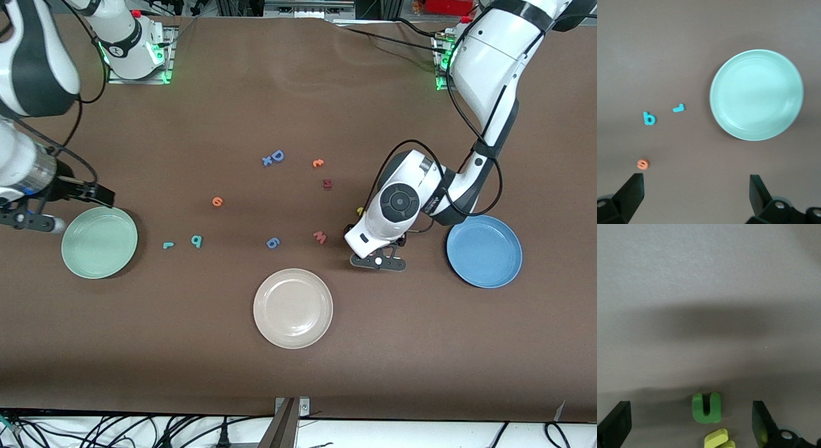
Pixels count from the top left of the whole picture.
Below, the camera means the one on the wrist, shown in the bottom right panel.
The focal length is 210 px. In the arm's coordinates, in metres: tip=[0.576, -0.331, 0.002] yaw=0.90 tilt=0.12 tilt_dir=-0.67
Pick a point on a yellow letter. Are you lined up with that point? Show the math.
Yellow letter: pixel (720, 442)
Going straight down, the gripper lands at: (692, 402)
Gap right in the picture ≈ 0.022 m
Gap up in the picture ≈ -0.037 m
Picture right, in the arm's axes = (cos(yaw), sin(yaw)) = (cos(0.90), sin(0.90)) = (0.622, 0.783)
Picture up, in the arm's axes = (-sin(yaw), cos(yaw)) = (-0.783, 0.622)
Move = gap right × picture right + gap up × picture up = 0.022 × (0.622, 0.783) + (-0.037) × (-0.783, 0.622) = (0.043, -0.006) m
Goal = tip + move = (0.576, -0.331) + (0.043, -0.006) = (0.619, -0.337) m
Length of the move = √(0.043² + (-0.006)²) = 0.043 m
Lined up (within 0.02 m)? 0.043 ≥ 0.02, so no
